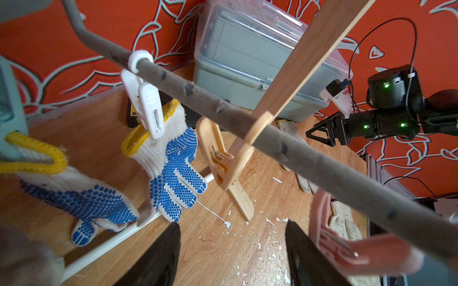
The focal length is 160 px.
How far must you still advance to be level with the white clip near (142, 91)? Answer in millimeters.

Approx. 63 millimeters.

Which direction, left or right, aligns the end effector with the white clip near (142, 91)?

Left, no doubt.

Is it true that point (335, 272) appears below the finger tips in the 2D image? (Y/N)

Y.

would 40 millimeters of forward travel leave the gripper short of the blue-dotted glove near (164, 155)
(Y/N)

Y.

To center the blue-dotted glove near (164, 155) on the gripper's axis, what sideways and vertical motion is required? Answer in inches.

The gripper should go 3.3 inches left and 0.8 inches down.

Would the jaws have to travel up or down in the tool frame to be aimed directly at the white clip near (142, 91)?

In gripper coordinates, the vertical direction toward the white clip near (142, 91) is up.

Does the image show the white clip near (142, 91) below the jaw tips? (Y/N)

N.

